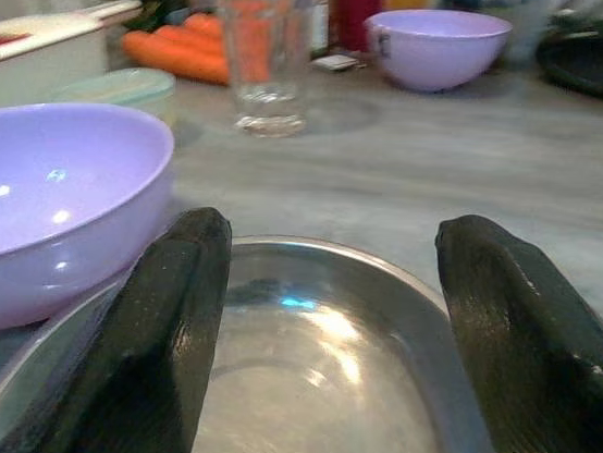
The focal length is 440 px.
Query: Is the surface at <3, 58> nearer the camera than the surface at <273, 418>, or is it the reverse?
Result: the surface at <273, 418>
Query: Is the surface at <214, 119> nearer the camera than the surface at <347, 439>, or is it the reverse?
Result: the surface at <347, 439>
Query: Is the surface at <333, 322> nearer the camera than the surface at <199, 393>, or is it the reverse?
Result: the surface at <199, 393>
